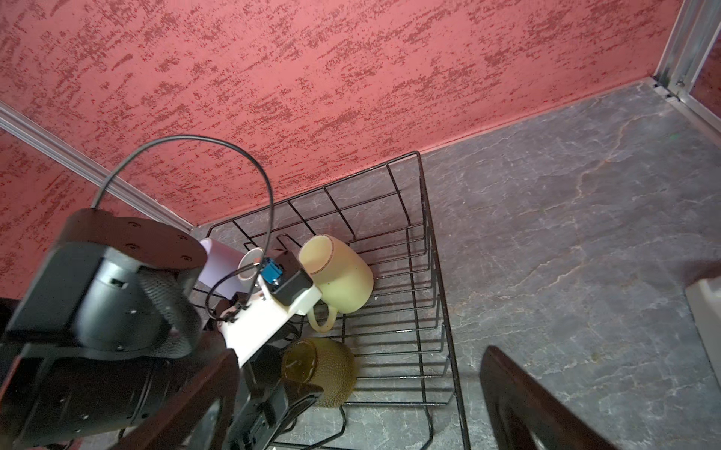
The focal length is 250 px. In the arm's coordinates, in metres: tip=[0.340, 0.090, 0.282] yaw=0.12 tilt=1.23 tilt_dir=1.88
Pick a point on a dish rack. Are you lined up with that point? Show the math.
Dish rack: at (401, 333)
Spot straight below the gripper: (471, 425)
Error right in the image ~ -0.066 m
Error up in the image ~ 0.098 m
Image right, in the arm's axes = (cos(yaw), sin(yaw)) = (cos(0.12), sin(0.12)) = (0.993, 0.120)
Image up, in the arm's axes = (-sin(yaw), cos(yaw)) = (-0.120, 0.993)
Move = error right * image right + error up * image up = -0.066 * (0.993, 0.120) + 0.098 * (-0.120, 0.993) = (-0.077, 0.089) m
Goal = tip + move = (0.340, 0.090) + (-0.077, 0.089) = (0.263, 0.179) m
Distance to move = sqrt((-0.077)**2 + 0.089**2) = 0.118 m
Lined up (within 0.02 m)? 0.118 >= 0.02, so no
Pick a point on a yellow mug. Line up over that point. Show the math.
Yellow mug: at (339, 270)
Spot straight below the gripper: (471, 425)
Error right in the image ~ -0.105 m
Error up in the image ~ 0.142 m
Image right, in the arm's axes = (cos(yaw), sin(yaw)) = (cos(0.12), sin(0.12)) = (0.993, 0.120)
Image up, in the arm's axes = (-sin(yaw), cos(yaw)) = (-0.120, 0.993)
Move = error right * image right + error up * image up = -0.105 * (0.993, 0.120) + 0.142 * (-0.120, 0.993) = (-0.121, 0.128) m
Goal = tip + move = (0.340, 0.090) + (-0.121, 0.128) = (0.219, 0.218) m
Distance to move = sqrt((-0.121)**2 + 0.128**2) = 0.176 m
Lined up to begin with (within 0.02 m)? 0.176 >= 0.02, so no
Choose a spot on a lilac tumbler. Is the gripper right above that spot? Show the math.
Lilac tumbler: at (223, 257)
Spot straight below the gripper: (471, 425)
Error right in the image ~ -0.312 m
Error up in the image ~ 0.204 m
Image right, in the arm's axes = (cos(yaw), sin(yaw)) = (cos(0.12), sin(0.12)) = (0.993, 0.120)
Image up, in the arm's axes = (-sin(yaw), cos(yaw)) = (-0.120, 0.993)
Move = error right * image right + error up * image up = -0.312 * (0.993, 0.120) + 0.204 * (-0.120, 0.993) = (-0.334, 0.165) m
Goal = tip + move = (0.340, 0.090) + (-0.334, 0.165) = (0.006, 0.255) m
Distance to move = sqrt((-0.334)**2 + 0.165**2) = 0.373 m
Lined up (within 0.02 m)? 0.373 >= 0.02, so no
